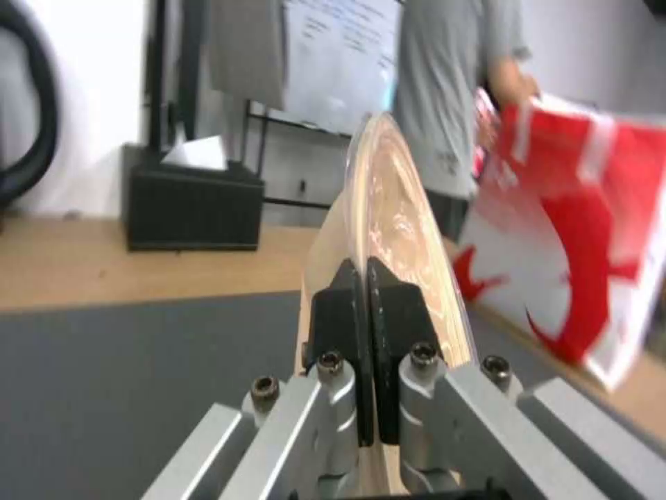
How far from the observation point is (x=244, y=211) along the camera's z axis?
0.563 meters

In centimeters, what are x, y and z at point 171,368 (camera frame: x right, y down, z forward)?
(-15.6, 8.3, 32.2)

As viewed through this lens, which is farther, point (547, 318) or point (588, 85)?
point (588, 85)

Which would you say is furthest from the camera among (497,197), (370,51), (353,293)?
(370,51)

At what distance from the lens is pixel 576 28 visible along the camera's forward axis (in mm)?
3819

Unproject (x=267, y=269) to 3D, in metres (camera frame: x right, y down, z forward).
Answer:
(-0.109, 0.020, 0.559)

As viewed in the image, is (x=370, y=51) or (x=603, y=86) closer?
(x=370, y=51)

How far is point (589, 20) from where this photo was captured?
3866 mm

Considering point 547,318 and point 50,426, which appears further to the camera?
point 547,318

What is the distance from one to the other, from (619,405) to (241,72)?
1.717 m

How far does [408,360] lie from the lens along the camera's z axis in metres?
0.099

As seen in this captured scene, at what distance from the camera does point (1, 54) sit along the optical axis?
1.431 ft

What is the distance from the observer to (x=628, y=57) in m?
4.220

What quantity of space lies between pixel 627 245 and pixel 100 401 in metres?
0.642

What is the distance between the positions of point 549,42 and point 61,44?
14.740 ft

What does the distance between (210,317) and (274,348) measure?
0.086m

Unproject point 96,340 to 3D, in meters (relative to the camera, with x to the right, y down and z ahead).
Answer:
(-0.231, 0.064, 0.324)

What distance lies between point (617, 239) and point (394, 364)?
53.4 cm

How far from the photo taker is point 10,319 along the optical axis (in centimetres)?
31.6

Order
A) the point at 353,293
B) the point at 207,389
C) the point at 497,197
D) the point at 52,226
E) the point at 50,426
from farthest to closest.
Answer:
the point at 497,197
the point at 52,226
the point at 207,389
the point at 50,426
the point at 353,293

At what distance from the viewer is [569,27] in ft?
12.366

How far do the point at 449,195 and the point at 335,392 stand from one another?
43.52 inches

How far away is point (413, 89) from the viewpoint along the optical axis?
3.739ft
